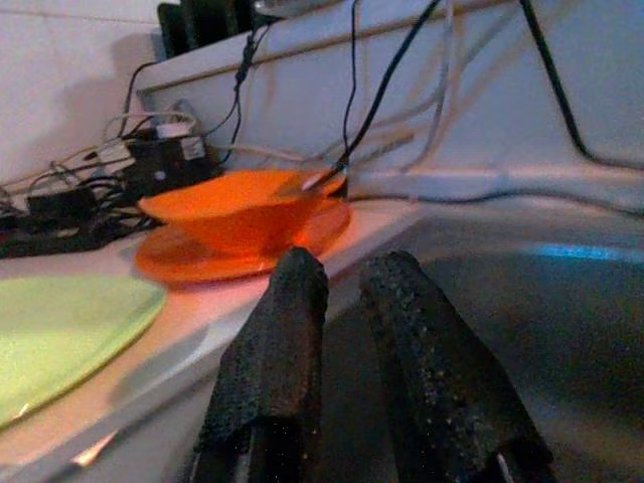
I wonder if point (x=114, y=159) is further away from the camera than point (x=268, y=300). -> yes
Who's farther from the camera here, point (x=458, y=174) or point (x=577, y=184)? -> point (x=458, y=174)
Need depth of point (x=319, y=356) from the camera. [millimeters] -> 69mm
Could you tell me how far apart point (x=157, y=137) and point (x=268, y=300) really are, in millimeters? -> 658mm
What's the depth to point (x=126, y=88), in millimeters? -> 783mm
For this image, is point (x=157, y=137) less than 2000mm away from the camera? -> yes
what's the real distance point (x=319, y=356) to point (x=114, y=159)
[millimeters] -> 684mm
